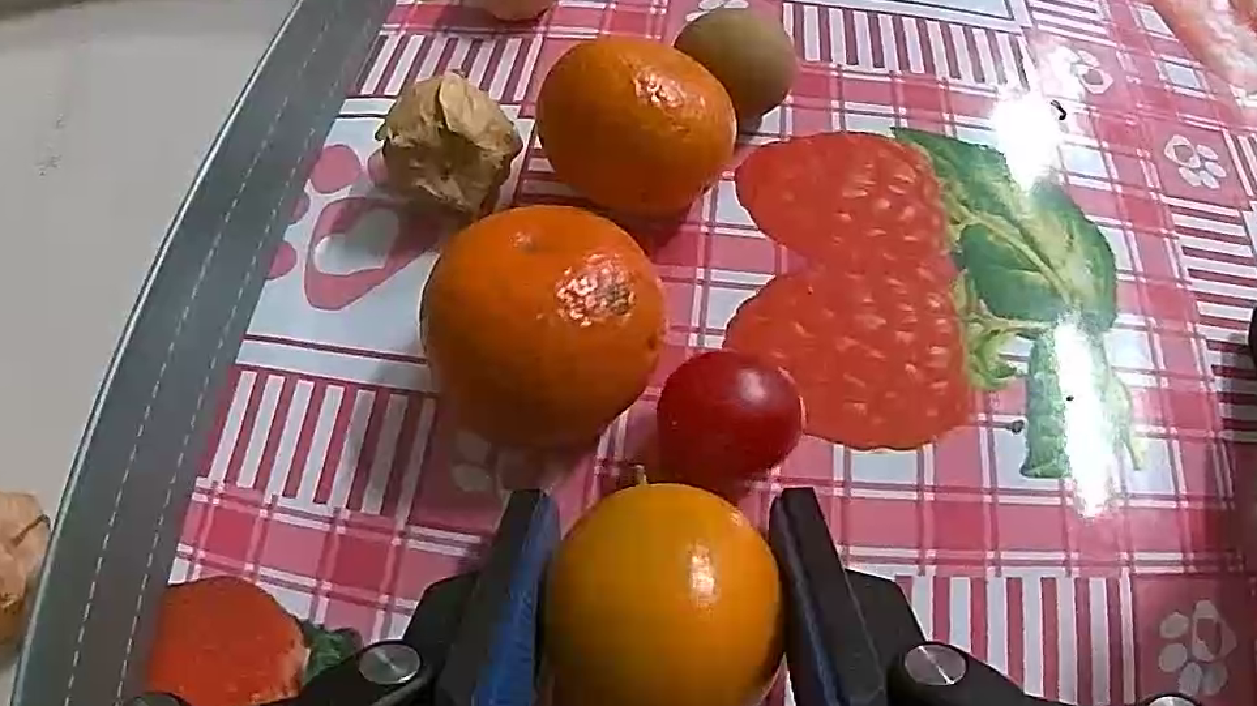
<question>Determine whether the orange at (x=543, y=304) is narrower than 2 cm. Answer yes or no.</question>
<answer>no</answer>
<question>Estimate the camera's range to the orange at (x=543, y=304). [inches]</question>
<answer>5 in</answer>
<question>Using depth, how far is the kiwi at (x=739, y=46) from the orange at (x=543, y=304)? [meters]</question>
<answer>0.08 m</answer>
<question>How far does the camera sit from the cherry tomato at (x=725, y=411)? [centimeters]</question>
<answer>12 cm</answer>
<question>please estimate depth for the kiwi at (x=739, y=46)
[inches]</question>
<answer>6 in</answer>
